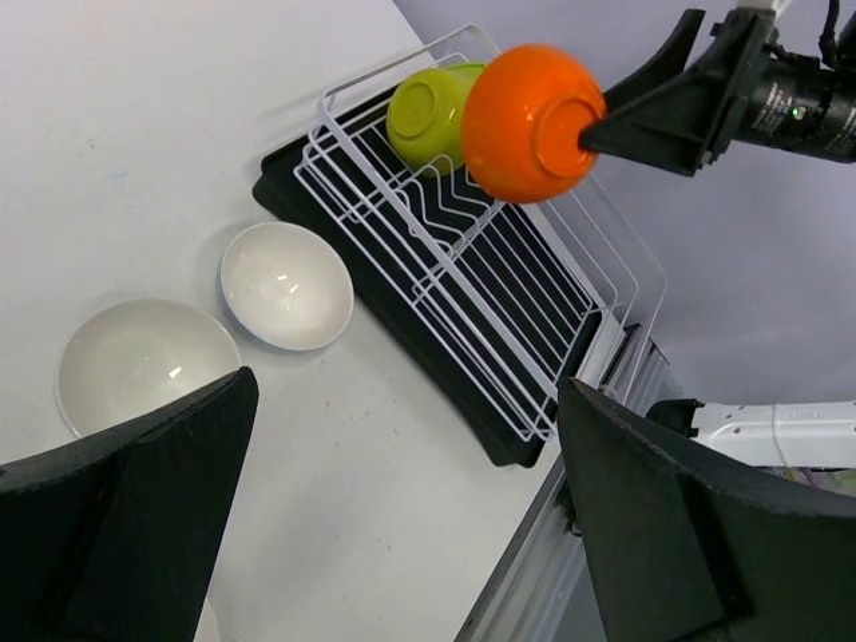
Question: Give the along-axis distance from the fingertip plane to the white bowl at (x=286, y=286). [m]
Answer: Depth-wise, along the approach, the white bowl at (x=286, y=286) lies in front of the fingers by 0.249 metres.

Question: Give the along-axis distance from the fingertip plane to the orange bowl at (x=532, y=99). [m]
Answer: Depth-wise, along the approach, the orange bowl at (x=532, y=99) lies in front of the fingers by 0.259 metres.

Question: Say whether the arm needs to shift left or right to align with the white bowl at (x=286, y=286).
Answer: Relative to my fingers, the white bowl at (x=286, y=286) is on my left.

